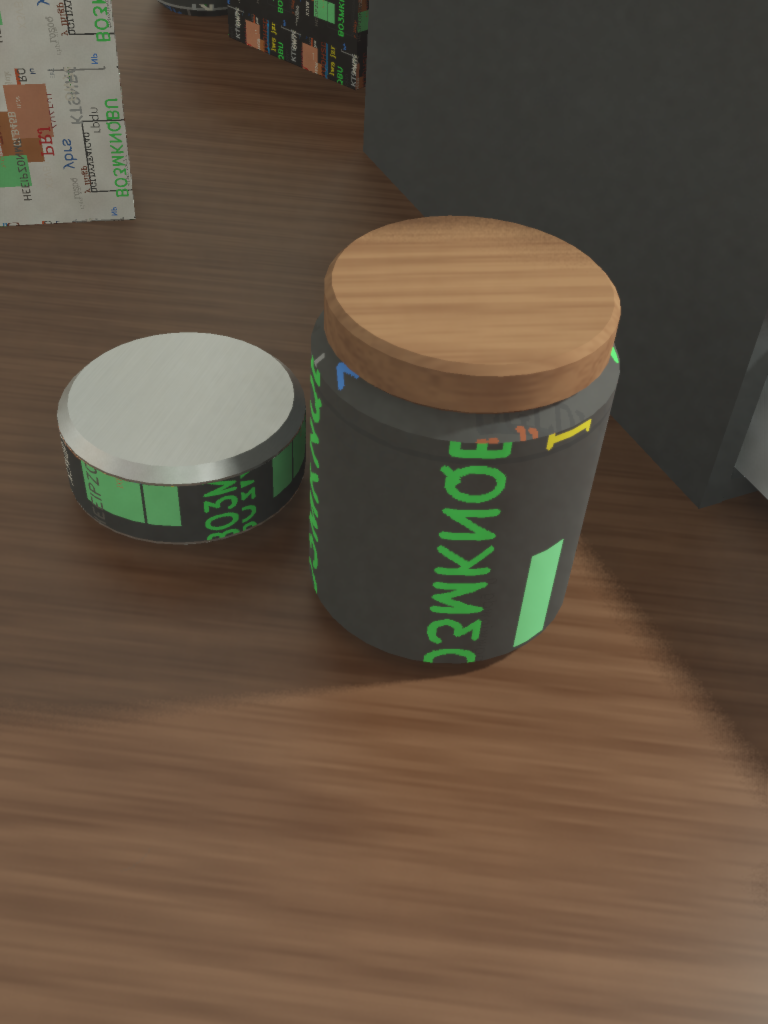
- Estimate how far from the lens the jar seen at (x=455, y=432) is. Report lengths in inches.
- 10.4 inches
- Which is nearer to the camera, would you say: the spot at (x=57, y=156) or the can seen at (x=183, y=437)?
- The can seen at (x=183, y=437)
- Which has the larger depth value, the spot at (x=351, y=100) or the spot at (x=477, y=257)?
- The spot at (x=351, y=100)
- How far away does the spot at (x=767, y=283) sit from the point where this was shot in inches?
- 13.0 inches
